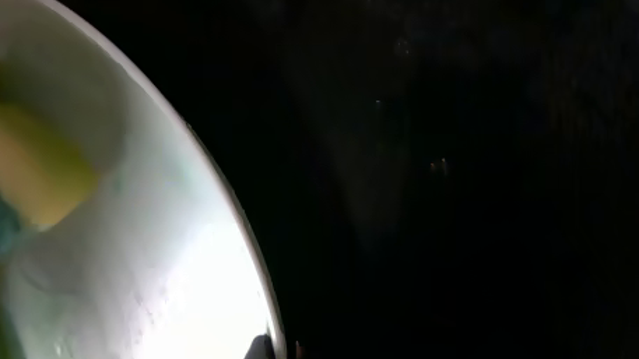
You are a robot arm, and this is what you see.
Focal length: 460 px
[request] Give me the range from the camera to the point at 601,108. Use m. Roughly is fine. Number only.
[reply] 0.08
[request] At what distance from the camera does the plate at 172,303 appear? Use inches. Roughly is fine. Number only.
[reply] 4
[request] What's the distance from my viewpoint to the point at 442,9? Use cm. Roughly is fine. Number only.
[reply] 8
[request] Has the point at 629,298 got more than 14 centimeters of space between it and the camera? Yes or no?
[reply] no
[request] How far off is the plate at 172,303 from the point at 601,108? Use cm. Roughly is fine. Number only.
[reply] 9
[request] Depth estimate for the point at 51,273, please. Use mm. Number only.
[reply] 111
